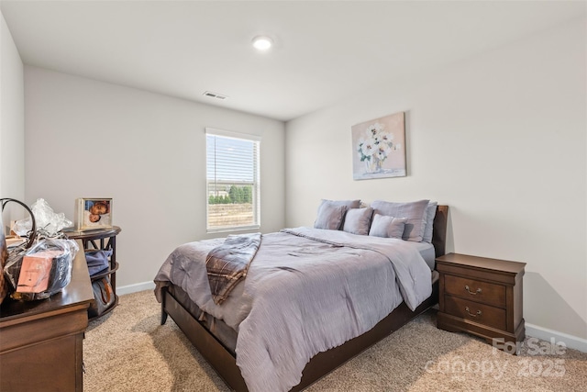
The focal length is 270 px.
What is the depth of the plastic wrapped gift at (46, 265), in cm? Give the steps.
Opposite edges: (4, 269), (72, 269)
Real size: about 20.3 cm
Apparent size = 72 - 4 = 68 px
Depth = focal length * real size / apparent size = 270 * 20.3 / 68 = 80.6 cm
